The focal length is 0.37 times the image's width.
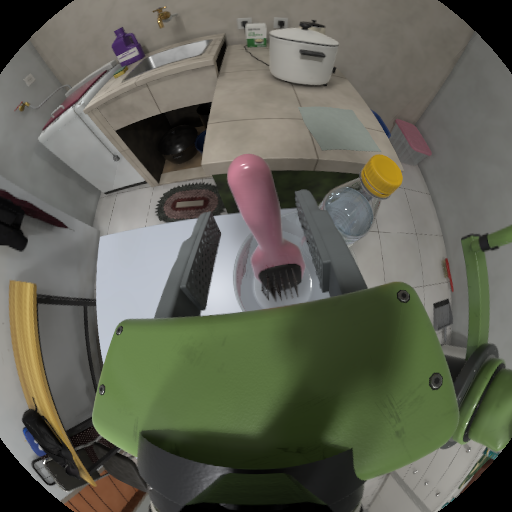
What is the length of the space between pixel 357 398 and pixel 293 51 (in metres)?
0.745

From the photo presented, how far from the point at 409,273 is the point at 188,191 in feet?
5.412

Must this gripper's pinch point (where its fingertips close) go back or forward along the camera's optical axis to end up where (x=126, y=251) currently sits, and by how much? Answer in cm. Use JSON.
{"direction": "forward", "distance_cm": 18.8}

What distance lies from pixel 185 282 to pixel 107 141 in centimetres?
125.1

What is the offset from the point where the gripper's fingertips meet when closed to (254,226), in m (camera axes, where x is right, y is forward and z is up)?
(-0.001, 0.000, -0.014)

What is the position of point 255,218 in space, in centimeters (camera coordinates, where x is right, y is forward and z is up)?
(0.0, 13.2, 2.7)

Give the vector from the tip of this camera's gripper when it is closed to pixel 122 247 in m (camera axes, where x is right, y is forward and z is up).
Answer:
(-0.282, 0.190, -0.018)

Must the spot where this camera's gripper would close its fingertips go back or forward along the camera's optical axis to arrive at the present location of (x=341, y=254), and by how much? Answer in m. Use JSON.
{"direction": "back", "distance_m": 0.070}

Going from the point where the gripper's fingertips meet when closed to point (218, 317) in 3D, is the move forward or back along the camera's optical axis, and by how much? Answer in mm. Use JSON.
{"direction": "back", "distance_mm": 89}

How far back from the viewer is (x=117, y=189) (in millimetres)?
1218

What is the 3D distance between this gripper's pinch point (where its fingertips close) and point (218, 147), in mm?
367

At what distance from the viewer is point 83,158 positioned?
0.761m

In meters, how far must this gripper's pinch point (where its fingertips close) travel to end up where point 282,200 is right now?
0.518

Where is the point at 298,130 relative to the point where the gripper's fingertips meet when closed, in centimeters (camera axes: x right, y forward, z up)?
(11.3, 27.5, 29.6)

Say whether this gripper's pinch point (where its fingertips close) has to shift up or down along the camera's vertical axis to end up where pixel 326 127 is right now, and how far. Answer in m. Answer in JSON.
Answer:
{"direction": "up", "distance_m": 0.322}

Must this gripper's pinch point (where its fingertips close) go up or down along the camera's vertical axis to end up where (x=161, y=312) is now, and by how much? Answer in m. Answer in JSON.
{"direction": "down", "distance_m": 0.061}

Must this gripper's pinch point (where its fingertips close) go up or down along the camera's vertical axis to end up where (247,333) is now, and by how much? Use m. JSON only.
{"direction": "down", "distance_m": 0.056}

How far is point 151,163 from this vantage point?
1.066m

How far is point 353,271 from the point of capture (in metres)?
0.064

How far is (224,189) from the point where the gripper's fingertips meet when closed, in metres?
0.444
